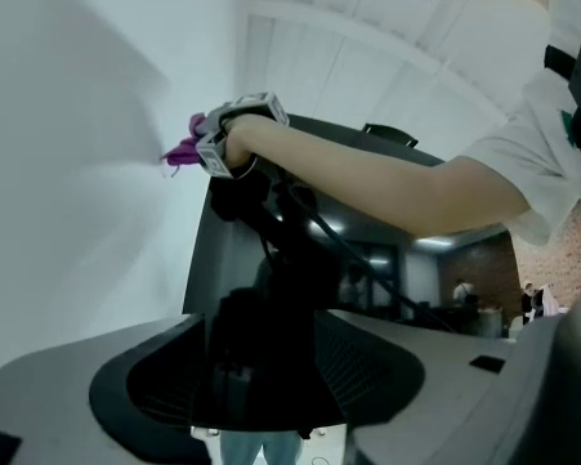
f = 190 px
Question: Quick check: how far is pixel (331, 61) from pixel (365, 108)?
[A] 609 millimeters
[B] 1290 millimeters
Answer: A

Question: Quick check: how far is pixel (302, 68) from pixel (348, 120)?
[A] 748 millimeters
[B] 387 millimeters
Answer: A

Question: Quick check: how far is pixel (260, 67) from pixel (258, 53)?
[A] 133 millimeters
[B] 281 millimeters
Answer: A

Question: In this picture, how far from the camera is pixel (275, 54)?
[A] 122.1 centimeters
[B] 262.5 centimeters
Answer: A

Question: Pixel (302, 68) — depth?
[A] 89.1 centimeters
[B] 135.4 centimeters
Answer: B

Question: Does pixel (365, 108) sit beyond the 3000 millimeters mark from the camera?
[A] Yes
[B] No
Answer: B

